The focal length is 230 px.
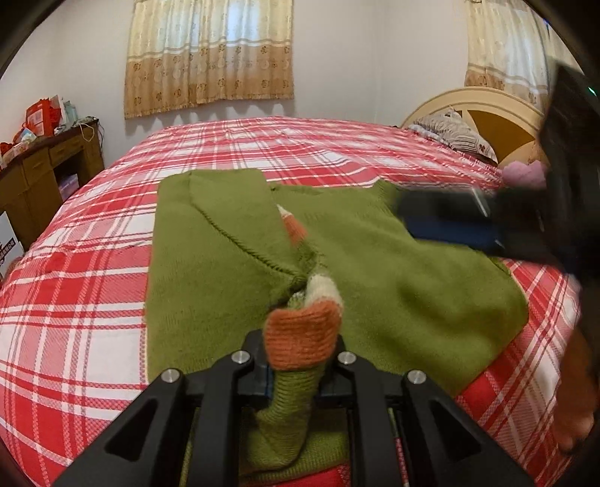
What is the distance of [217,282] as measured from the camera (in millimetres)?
123

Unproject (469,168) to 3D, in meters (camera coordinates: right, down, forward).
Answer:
(0.671, -0.333, 0.633)

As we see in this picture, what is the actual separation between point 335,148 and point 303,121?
63.9cm

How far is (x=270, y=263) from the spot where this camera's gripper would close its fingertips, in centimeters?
3.3

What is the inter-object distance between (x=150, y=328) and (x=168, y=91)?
205.4cm

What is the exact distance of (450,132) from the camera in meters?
0.954

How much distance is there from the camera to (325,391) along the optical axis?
0.231 feet

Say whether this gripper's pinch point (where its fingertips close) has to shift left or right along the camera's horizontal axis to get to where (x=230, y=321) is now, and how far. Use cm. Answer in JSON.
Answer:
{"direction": "left", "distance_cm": 3.2}

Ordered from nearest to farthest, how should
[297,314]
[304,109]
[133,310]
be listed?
[297,314]
[133,310]
[304,109]

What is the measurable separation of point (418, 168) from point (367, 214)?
375mm

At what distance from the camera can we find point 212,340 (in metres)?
0.103

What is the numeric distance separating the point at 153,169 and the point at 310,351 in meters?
0.457

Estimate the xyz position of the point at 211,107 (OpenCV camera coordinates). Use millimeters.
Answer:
(-695, -1266, 1574)

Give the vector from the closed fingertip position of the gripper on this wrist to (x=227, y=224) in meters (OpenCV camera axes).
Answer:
(-0.046, -0.057, 0.025)

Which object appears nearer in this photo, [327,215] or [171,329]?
[171,329]

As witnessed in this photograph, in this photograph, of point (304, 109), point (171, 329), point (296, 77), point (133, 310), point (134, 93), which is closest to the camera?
point (171, 329)

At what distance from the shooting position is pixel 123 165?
0.429 meters

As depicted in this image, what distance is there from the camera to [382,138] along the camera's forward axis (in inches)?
30.22

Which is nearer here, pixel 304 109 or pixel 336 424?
pixel 336 424

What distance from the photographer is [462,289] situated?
0.145m

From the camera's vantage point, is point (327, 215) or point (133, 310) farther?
point (327, 215)

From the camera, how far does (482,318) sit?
4.98 inches

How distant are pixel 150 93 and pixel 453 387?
2.223 metres

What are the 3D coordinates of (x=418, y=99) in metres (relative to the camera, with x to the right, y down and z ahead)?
(1.065, -1.328, 1.397)

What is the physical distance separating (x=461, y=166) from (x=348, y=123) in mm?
731

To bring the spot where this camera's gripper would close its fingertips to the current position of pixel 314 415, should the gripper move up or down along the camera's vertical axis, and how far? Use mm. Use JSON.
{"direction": "down", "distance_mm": 42}

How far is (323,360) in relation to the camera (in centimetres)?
7.3
